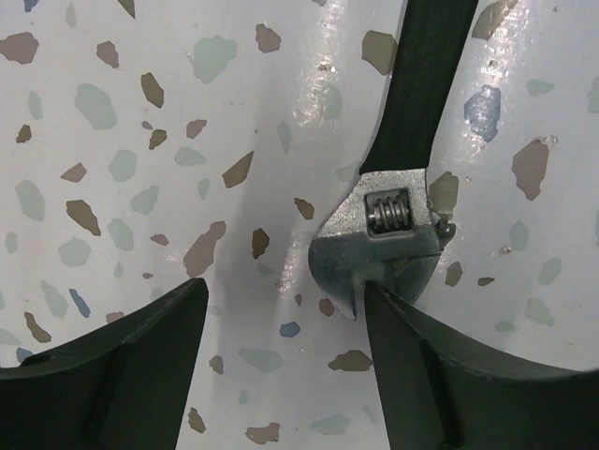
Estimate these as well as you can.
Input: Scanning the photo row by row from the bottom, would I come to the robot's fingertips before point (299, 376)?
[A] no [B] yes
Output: A
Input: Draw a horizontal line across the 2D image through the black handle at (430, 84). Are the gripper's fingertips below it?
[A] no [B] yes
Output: B
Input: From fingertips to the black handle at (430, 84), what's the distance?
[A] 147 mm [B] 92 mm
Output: B
